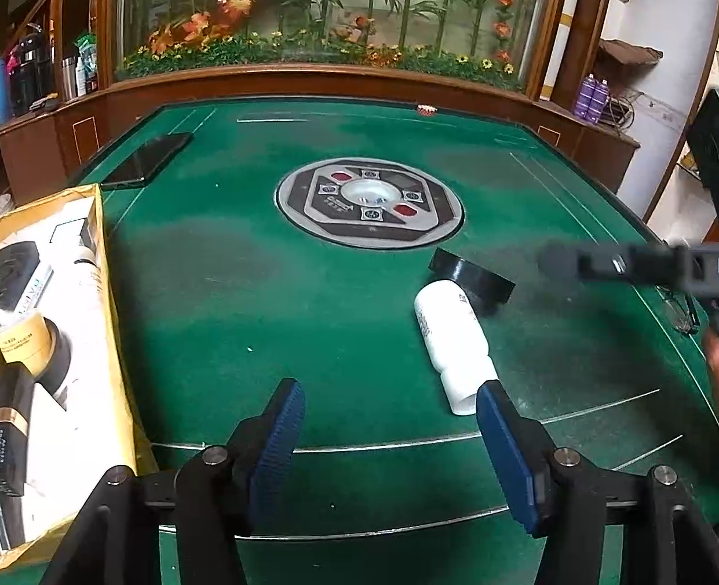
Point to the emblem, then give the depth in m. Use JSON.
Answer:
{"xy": [369, 203], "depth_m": 0.347}

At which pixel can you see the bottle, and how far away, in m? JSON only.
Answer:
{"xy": [456, 348], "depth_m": 0.187}

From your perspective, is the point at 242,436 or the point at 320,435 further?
the point at 320,435

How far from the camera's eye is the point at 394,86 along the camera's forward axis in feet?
3.86

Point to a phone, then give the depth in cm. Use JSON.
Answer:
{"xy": [146, 159], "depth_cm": 38.2}

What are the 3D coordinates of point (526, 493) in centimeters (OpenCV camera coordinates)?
(3.6, 4.5, 6.4)

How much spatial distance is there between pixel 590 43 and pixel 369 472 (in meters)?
1.76

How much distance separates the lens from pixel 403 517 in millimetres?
142

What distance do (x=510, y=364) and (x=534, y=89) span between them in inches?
59.02

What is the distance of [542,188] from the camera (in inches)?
17.46

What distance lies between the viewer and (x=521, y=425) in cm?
8.5

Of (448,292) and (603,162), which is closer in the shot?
(448,292)

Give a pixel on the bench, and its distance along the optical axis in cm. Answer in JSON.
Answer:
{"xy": [280, 310], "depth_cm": 23.3}

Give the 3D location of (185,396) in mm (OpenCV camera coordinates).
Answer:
(-99, 58, 177)

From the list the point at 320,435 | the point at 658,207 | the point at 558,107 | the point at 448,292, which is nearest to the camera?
the point at 320,435

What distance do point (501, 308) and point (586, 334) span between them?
0.08 meters

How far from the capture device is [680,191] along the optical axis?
922mm

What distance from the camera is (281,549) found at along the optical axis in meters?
0.13

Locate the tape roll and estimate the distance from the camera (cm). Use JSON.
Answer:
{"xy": [474, 278], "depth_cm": 21.9}

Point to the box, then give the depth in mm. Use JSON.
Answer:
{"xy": [111, 357], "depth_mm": 137}

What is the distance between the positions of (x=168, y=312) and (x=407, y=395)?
6.58 inches

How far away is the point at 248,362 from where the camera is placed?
0.657ft

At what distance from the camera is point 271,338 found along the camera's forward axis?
0.22 metres
